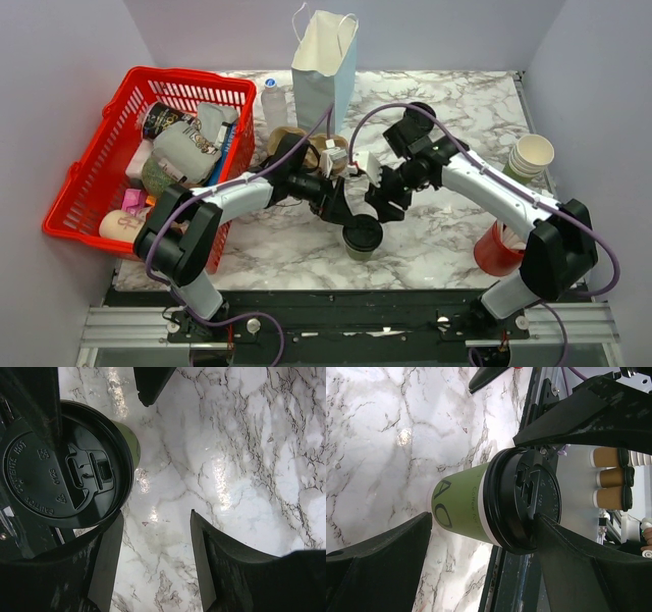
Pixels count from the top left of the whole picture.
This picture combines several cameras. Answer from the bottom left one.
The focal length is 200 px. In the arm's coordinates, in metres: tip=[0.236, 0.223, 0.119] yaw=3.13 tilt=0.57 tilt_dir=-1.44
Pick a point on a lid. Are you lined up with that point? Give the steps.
Lid: at (66, 479)
Where the gripper would land: (167, 480)
Gap right in the image: about -0.054 m
Gap up in the image: about 0.032 m
Image right, in the arm's axes = (cos(yaw), sin(yaw)) = (cos(3.13), sin(3.13)) = (-1.000, 0.012)
Image up, in the arm's axes = (-sin(yaw), cos(yaw)) = (-0.012, -1.000)
Move = gap right * image right + gap up * image up = -0.054 * (-1.000, 0.012) + 0.032 * (-0.012, -1.000) = (0.054, -0.033) m
Target = tip + move = (0.236, 0.223) + (0.054, -0.033) = (0.290, 0.190) m
Length of the move = sqrt(0.054^2 + (-0.033)^2) = 0.063 m
Lined up (within 0.02 m)? 0.063 >= 0.02, so no
